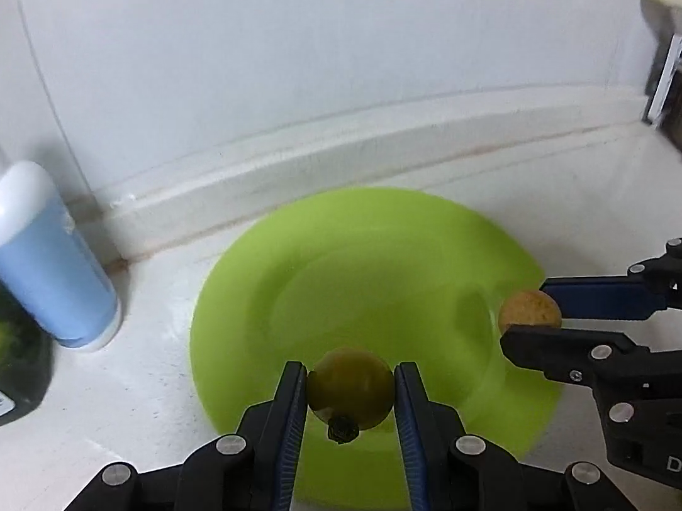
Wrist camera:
estimated width of the round green fruit (mm): 27
more distant of the round green fruit / the lime-green plate: lime-green plate
true distance the round green fruit at (350, 390) to the lime-green plate at (290, 301) (mm): 139
